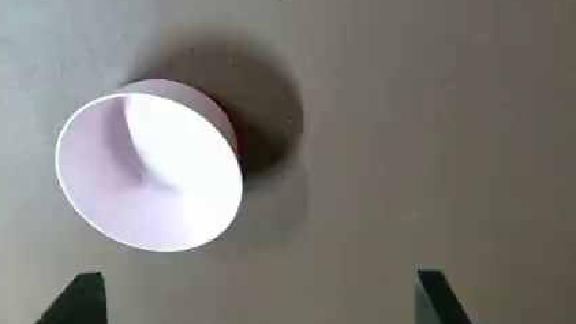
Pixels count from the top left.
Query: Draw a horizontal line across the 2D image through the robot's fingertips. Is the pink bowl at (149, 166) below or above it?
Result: above
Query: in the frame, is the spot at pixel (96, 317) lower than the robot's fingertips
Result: yes
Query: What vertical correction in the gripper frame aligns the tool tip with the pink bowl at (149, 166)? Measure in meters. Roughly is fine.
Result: 0.03 down
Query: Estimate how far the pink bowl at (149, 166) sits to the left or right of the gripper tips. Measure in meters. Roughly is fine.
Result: 0.10 to the left
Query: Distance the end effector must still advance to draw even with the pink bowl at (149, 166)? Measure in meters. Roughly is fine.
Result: 0.24
